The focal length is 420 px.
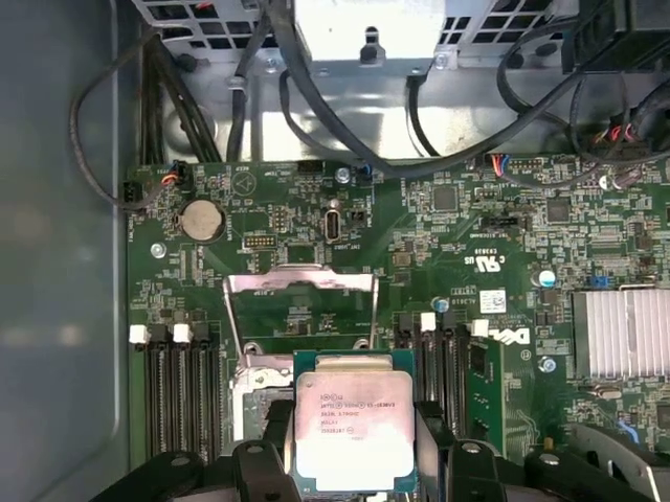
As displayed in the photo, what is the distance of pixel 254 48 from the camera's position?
212 mm

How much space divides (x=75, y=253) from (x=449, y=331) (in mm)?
168

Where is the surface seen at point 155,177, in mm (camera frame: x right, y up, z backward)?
(-90, 40, -211)

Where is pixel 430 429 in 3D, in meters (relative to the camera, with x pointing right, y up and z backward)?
(0.030, -0.053, -0.127)

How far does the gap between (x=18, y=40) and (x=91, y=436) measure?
158 mm

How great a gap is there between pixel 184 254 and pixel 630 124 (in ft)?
0.77

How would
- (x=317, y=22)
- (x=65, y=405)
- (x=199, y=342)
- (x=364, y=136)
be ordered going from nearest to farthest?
(x=317, y=22) < (x=65, y=405) < (x=199, y=342) < (x=364, y=136)

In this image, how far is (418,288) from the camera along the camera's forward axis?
210mm

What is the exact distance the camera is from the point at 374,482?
0.490ft

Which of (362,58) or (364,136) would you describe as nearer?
(362,58)

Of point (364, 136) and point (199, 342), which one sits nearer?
point (199, 342)

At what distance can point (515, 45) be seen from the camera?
8.08 inches

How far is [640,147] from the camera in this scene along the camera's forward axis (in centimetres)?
21.1

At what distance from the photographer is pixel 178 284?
0.688 ft

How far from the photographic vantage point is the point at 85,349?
17.8 centimetres

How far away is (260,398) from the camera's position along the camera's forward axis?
0.668ft

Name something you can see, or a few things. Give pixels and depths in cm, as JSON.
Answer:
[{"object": "finned heatsink", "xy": [623, 333], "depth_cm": 20.0}, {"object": "cpu cover", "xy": [297, 279], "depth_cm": 20.8}]

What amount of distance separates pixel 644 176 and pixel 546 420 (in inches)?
5.35
